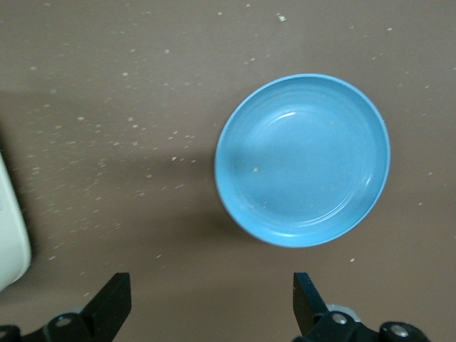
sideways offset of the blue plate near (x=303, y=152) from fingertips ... Right 95 millimetres
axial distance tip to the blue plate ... 166 millimetres
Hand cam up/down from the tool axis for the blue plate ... Up
